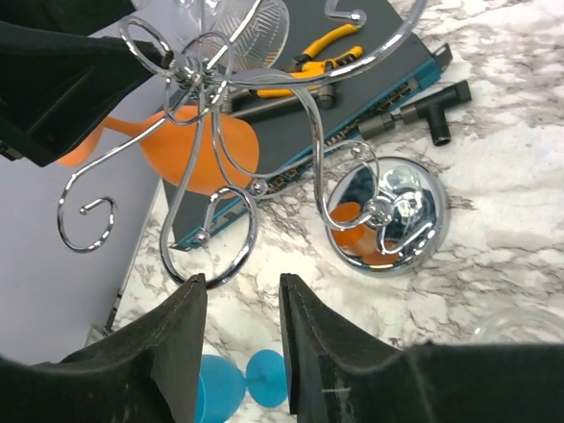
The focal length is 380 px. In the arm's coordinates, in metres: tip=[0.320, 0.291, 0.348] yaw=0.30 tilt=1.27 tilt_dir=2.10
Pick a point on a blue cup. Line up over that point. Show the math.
Blue cup: at (221, 393)
Spot straight below the gripper: (438, 330)
Gap right in the image ~ -0.188 m
Gap up in the image ~ -0.060 m
Image right, in the arm's axes = (cos(yaw), sin(yaw)) = (cos(0.30), sin(0.30)) = (0.955, 0.296)
Image up, in the arm's axes = (-sin(yaw), cos(yaw)) = (-0.296, 0.955)
Move = gap right * image right + gap up * image up = -0.188 * (0.955, 0.296) + (-0.060) * (-0.296, 0.955) = (-0.162, -0.113) m
Target = tip + move = (0.320, 0.291) + (-0.162, -0.113) = (0.158, 0.178) m
Distance to move = sqrt((-0.162)**2 + (-0.113)**2) = 0.198 m
Already lined up (within 0.02 m)? 0.198 >= 0.02, so no
